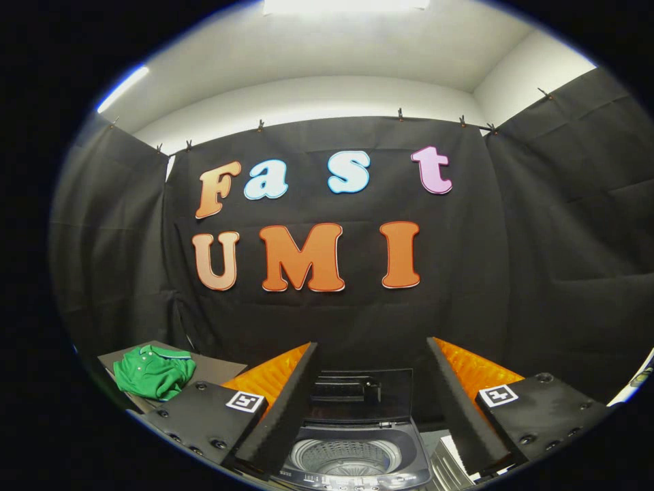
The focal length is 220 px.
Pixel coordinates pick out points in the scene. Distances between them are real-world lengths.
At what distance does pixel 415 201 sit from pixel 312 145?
2.149ft

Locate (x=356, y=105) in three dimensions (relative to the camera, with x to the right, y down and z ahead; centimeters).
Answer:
(14.4, -112.5, 126.4)

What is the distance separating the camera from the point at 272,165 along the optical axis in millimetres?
1129

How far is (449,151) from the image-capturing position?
3.218 ft

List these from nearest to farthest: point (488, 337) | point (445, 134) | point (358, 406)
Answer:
1. point (358, 406)
2. point (488, 337)
3. point (445, 134)

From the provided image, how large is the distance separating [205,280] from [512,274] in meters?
1.564

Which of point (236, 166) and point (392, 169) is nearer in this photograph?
point (392, 169)

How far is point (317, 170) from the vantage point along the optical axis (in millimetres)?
1067

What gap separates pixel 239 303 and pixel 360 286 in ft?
2.000

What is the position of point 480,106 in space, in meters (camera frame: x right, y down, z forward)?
(1.217, -1.440, 1.210)

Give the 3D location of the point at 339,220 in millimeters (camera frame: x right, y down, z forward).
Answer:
(53, -126, 980)

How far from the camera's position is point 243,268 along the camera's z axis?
1.032m

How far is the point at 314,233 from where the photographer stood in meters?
0.983

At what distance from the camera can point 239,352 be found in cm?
104.3

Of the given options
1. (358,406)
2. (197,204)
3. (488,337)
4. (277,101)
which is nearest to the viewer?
(358,406)

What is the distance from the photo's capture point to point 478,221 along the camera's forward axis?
86.9 cm

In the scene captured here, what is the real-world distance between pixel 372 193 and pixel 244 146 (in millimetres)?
901

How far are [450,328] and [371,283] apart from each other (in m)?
0.435

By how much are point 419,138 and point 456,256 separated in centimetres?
75.8

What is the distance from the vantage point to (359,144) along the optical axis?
42.03 inches

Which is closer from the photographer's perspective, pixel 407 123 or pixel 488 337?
pixel 488 337

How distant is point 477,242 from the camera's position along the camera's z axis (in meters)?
0.850

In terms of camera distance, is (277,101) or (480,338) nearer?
(480,338)
